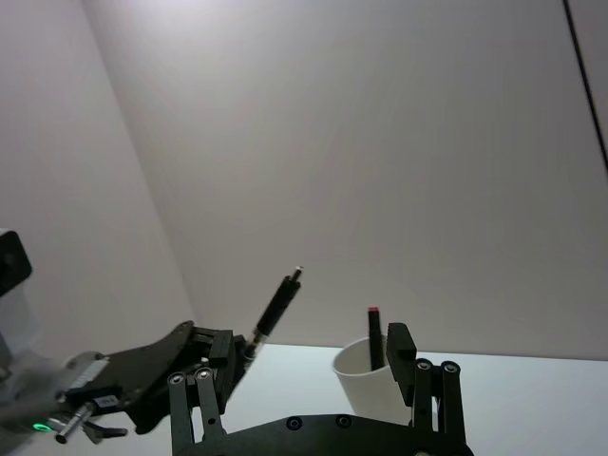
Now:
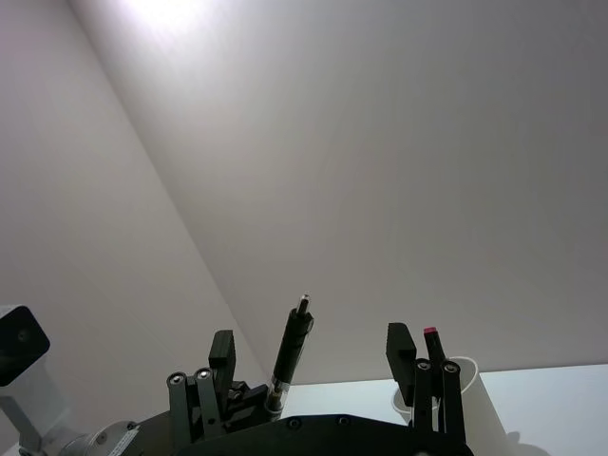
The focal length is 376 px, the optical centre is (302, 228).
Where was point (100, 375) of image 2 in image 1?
[35, 306]
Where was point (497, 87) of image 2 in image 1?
[472, 108]
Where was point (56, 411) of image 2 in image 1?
[28, 335]
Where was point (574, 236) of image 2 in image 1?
[504, 249]
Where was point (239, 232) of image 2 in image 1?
[202, 187]
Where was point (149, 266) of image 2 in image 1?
[101, 205]
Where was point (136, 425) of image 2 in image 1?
[104, 356]
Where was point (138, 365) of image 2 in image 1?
[77, 301]
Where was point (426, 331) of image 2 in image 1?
[369, 309]
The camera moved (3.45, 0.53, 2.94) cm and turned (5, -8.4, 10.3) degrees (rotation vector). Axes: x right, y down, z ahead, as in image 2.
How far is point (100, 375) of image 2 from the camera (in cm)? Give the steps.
In image 1: (35, 306)
Lens distortion: small
Without the rotation = (35, 306) rotated by (-5, 8.4, -10.3) degrees = (124, 372)
Disparity in x = 124 - 100 = 24 px
Pixels from centre = 124 - 302 = -178 px
Depth = (focal length * move right - pixels from centre * move ahead) / disparity = (376 * 3.45 - (-178) * 2.94) / 24 = (1297.2 - (-523.32)) / 24 = 1820.52 / 24 = 75.9 cm
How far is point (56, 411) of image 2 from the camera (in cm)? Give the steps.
In image 1: (28, 335)
Lens distortion: small
Without the rotation = (28, 335) rotated by (-5, 8.4, -10.3) degrees = (122, 401)
Disparity in x = 122 - 56 = 66 px
Pixels from centre = 122 - 302 = -180 px
Depth = (focal length * move right - pixels from centre * move ahead) / disparity = (376 * 3.45 - (-180) * 2.94) / 66 = (1297.2 - (-529.2)) / 66 = 1826.4 / 66 = 27.7 cm
